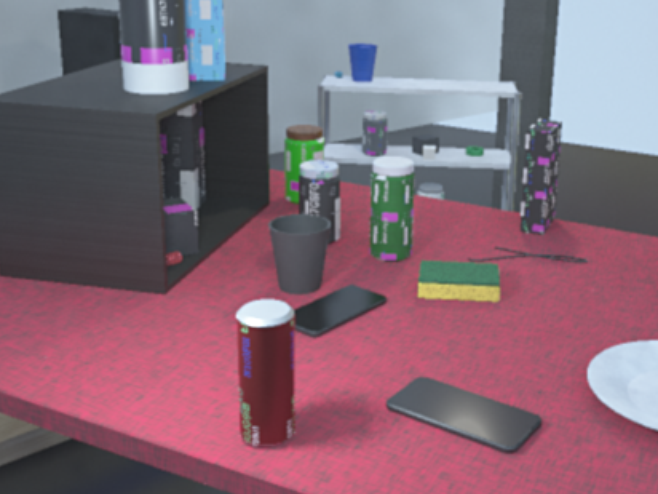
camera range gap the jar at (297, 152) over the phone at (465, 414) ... 62.8 centimetres
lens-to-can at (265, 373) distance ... 84.9 centimetres
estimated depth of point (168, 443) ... 89.4 centimetres
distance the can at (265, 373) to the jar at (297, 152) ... 74.5 centimetres
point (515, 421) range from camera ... 89.9 centimetres
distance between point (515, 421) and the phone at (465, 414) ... 5.1 centimetres
